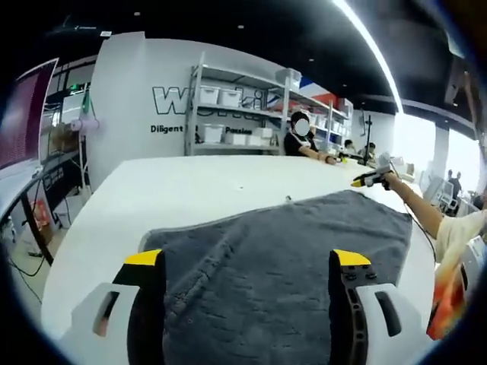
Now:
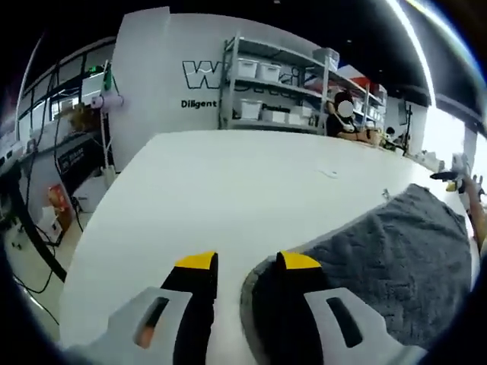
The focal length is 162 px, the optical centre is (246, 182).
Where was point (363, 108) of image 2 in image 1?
[326, 124]
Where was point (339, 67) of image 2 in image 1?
[302, 86]
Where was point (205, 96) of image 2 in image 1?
[172, 121]
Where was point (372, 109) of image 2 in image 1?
[336, 123]
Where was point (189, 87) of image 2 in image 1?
[158, 113]
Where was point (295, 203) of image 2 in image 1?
[189, 205]
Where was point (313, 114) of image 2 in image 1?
[274, 134]
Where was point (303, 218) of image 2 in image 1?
[188, 213]
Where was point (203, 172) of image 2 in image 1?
[145, 189]
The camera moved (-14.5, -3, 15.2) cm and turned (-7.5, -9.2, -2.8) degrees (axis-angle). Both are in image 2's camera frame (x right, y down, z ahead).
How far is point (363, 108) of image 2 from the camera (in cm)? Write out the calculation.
Same point in image 1: (326, 124)
Lens distortion: too large to triangulate
Depth by eye ≈ 263.3 cm
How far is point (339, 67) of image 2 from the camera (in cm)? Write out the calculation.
Same point in image 1: (302, 86)
Lens distortion: too large to triangulate
Depth by eye ≈ 269.0 cm
